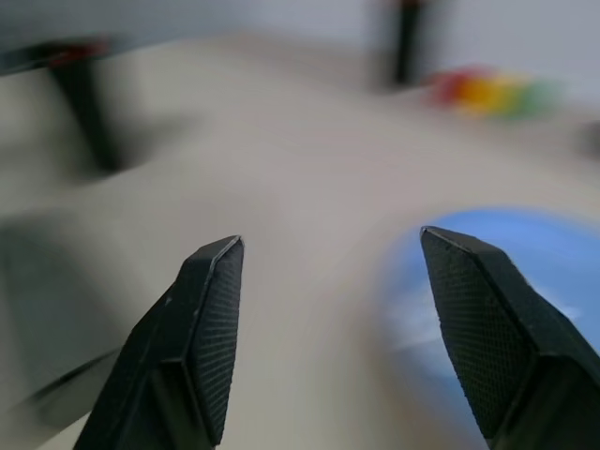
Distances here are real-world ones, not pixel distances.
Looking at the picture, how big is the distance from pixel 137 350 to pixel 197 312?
0.037ft

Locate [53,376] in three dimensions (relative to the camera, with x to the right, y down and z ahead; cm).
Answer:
(-14.3, 9.0, 21.7)

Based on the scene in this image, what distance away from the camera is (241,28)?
3.000ft

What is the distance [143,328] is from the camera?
65mm

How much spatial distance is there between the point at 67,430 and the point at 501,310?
22.5 centimetres

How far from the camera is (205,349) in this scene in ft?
0.219

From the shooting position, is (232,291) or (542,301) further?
(232,291)

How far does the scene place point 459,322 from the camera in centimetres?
7.9

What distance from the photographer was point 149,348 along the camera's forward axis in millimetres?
61

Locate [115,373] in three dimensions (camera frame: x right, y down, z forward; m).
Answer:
(-0.028, 0.024, 0.058)

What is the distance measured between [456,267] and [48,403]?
0.765 ft

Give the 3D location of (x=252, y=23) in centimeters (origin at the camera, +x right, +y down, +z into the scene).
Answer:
(-10.1, -48.8, 88.6)

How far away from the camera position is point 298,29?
812mm

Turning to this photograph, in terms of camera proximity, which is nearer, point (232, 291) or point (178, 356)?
point (178, 356)

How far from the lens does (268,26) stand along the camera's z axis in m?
0.861

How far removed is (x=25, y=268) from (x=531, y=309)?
13.30 inches

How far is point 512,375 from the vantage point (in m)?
0.062

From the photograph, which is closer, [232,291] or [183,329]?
[183,329]

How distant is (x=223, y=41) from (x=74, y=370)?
2.664 ft

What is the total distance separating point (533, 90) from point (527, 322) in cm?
49.8

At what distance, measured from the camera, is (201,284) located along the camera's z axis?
0.071 m
